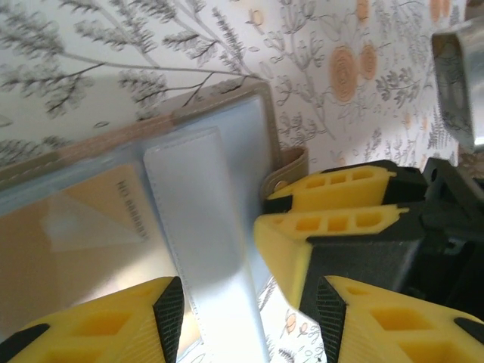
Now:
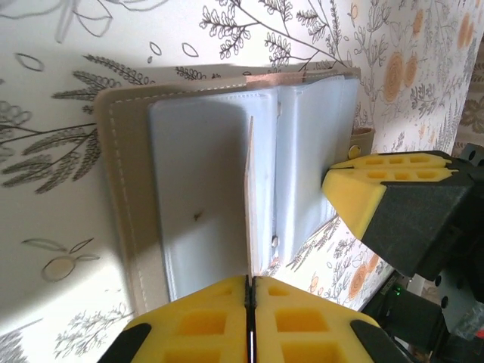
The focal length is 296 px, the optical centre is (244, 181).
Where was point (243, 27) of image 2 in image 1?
[77, 75]
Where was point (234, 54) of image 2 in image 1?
[73, 108]
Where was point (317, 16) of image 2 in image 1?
[197, 35]
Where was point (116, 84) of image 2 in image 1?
out of view
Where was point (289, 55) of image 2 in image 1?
[165, 88]
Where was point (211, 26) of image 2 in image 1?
[21, 85]
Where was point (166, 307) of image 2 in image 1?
on the gripper
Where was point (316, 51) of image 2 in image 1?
[209, 73]
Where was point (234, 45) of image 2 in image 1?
[68, 98]
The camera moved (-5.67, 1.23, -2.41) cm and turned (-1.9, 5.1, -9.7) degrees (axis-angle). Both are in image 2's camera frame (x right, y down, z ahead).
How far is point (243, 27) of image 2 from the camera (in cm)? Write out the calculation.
Same point in image 1: (77, 75)
Lens distortion: small
With the camera's turn undone = (77, 75) rotated by (1.9, -5.1, 9.7) degrees = (61, 27)
Shift in x = 61 - 243 = -182 px
Pixels from centre = 61 - 244 = -183 px
Depth = (focal length · move right - pixels from centre · move ahead) / shift = (296 · (-5.67) - (-183) · (-2.41)) / (-182) = (-1678.32 - 441.03) / (-182) = -2119.35 / (-182) = 11.6 cm
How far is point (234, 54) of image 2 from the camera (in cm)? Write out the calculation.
Same point in image 1: (73, 108)
Lens distortion: small
With the camera's turn undone = (73, 108) rotated by (1.9, -5.1, 9.7) degrees = (51, 61)
Shift in x = 51 - 234 = -183 px
Pixels from centre = 51 - 244 = -193 px
Depth = (focal length · move right - pixels from centre · move ahead) / shift = (296 · (-5.67) - (-193) · (-2.41)) / (-183) = (-1678.32 - 465.13) / (-183) = -2143.45 / (-183) = 11.7 cm
